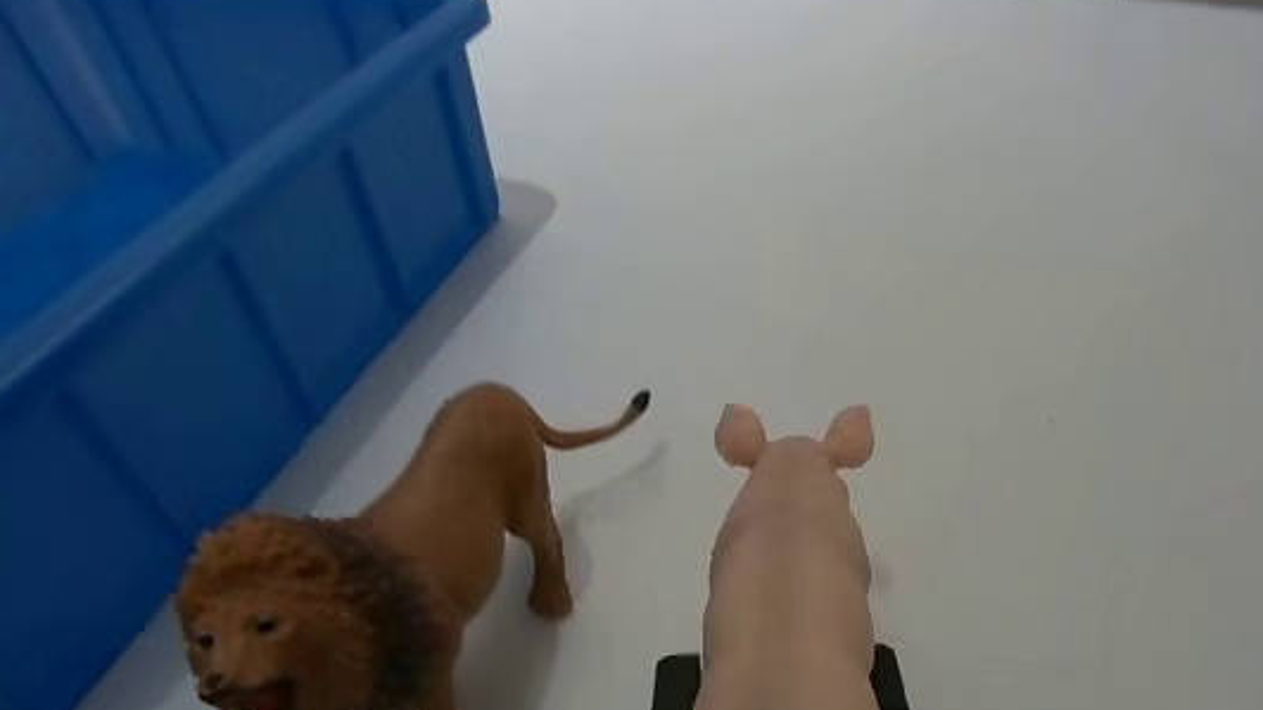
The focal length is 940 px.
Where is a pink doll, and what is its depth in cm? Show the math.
Position in the image: (791, 561)
Opposite edges: (703, 637), (874, 637)
Apparent span = 874 − 703 = 171 px
Actual span ≈ 2.7 cm
Depth = focal length × actual span / apparent span = 940 × 2.7 / 171 = 14.8 cm
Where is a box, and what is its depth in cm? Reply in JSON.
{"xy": [257, 155], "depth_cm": 20.9}
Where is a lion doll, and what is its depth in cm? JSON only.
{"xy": [395, 575], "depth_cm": 14.6}
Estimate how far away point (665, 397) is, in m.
0.26
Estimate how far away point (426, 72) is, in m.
0.25
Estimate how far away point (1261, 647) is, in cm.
19.8
